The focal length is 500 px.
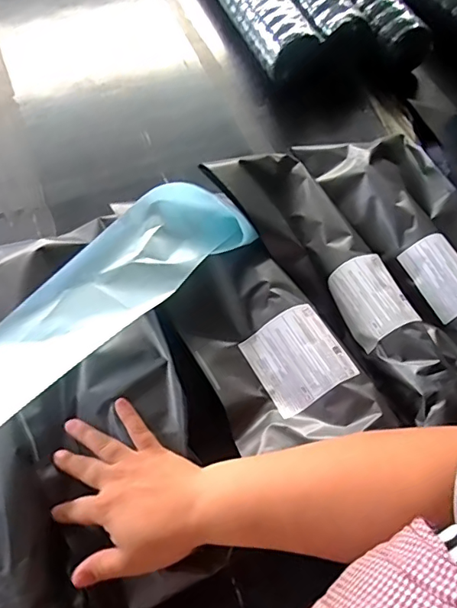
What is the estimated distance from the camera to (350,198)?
642 millimetres

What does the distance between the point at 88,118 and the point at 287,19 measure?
0.357 m

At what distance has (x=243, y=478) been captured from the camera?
1.305 feet

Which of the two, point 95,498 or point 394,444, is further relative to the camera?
point 95,498

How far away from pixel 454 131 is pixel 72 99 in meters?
0.586

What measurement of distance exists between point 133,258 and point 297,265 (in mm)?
191

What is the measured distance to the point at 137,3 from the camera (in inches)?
38.71

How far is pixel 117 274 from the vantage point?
52.9 cm

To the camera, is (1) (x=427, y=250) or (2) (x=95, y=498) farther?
(1) (x=427, y=250)

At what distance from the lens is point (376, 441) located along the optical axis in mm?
373

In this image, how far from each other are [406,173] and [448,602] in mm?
591

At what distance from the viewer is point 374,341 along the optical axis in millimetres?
540

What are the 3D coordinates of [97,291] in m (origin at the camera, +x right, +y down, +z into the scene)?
(-0.130, -0.012, 0.518)

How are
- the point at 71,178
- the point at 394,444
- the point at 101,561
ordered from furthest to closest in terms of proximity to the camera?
the point at 71,178 → the point at 101,561 → the point at 394,444

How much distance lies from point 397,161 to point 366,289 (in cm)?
25.1

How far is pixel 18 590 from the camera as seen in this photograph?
414 mm

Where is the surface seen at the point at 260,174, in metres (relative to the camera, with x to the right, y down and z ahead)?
(0.042, -0.162, 0.632)

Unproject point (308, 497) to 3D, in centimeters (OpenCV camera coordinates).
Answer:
(5.9, 14.3, 36.3)

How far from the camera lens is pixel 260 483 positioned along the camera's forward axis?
389 mm

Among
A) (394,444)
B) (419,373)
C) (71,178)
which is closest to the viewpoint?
(394,444)

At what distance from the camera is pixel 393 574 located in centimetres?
25.8

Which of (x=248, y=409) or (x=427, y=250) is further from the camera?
(x=427, y=250)

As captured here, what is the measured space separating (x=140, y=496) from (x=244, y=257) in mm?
288
